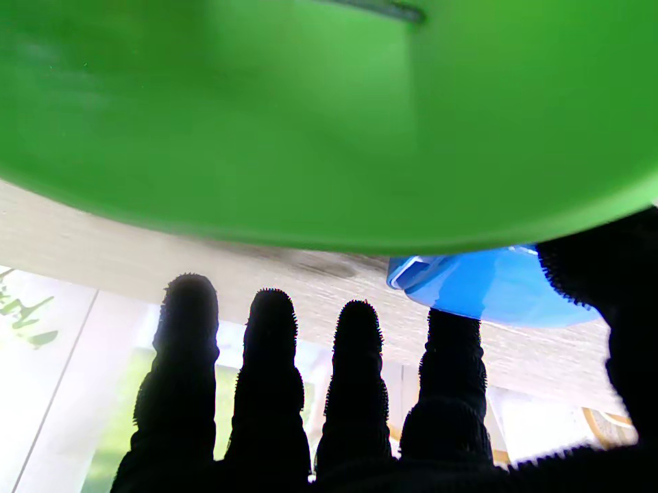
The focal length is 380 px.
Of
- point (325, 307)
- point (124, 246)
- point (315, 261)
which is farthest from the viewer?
point (325, 307)

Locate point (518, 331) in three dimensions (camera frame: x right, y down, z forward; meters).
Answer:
(0.111, 0.049, 0.210)

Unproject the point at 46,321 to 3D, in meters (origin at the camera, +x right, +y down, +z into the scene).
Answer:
(-0.222, 0.059, 0.309)

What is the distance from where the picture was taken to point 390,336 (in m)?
0.276

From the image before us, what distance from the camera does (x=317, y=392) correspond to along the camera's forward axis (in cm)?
36.0

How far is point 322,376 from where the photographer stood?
14.46 inches

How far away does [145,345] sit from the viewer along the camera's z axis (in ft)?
1.077

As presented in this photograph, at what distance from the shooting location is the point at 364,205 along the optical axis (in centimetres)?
5.4

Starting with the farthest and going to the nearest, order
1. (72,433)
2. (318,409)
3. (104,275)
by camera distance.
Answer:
(318,409) > (72,433) > (104,275)

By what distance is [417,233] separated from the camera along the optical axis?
2.00 inches

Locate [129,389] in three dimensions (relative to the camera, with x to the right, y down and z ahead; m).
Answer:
(-0.160, 0.116, 0.313)

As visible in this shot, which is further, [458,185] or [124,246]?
[124,246]

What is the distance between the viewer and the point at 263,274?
0.198m

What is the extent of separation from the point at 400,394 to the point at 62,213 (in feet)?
1.101

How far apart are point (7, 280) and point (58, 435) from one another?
125 millimetres

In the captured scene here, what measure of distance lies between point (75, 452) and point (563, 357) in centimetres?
36.0

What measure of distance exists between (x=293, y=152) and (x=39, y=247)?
23.6cm

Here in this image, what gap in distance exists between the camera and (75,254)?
8.91 inches

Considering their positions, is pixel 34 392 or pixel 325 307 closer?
pixel 325 307

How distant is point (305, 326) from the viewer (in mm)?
289

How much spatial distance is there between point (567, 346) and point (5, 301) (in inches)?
15.95

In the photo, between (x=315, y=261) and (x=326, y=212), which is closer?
(x=326, y=212)

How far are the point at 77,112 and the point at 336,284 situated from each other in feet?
0.485
